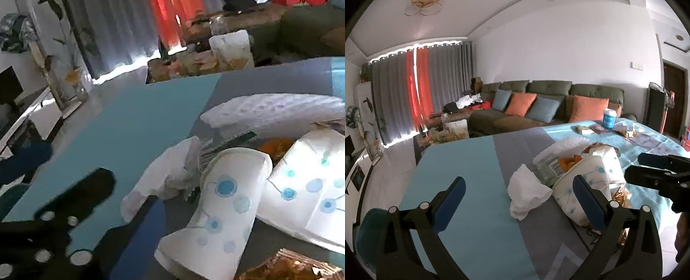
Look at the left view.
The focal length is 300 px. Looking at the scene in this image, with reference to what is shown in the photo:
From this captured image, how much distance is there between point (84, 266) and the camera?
7.5 cm

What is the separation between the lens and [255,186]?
0.163m

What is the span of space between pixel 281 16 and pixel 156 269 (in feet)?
7.925

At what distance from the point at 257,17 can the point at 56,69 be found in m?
2.358

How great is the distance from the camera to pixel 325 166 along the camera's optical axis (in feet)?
0.543

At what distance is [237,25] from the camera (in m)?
2.233

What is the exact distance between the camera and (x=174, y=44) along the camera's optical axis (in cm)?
383.8

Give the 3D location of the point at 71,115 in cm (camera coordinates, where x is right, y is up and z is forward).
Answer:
(-116.7, 25.9, 323.8)

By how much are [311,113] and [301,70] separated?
0.214 metres

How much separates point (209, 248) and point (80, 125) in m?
2.865

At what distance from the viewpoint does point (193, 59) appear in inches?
50.65

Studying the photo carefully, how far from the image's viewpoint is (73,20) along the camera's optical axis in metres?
3.572

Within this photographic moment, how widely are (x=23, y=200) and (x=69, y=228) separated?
293 millimetres

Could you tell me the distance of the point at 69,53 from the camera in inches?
135.23

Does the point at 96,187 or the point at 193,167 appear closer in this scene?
the point at 96,187

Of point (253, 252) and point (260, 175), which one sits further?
point (253, 252)

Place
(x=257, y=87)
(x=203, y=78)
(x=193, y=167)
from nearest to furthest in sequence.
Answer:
(x=193, y=167) < (x=257, y=87) < (x=203, y=78)

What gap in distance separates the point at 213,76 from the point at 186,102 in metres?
0.074

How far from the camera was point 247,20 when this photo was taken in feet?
7.342

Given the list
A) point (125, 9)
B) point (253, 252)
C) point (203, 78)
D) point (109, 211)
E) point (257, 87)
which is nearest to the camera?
point (253, 252)

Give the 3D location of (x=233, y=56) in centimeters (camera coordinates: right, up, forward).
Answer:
(23.9, 34.2, 116.1)

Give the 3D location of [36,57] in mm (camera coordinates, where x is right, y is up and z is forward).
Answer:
(-1615, 876, 3069)

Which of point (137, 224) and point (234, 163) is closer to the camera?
point (137, 224)
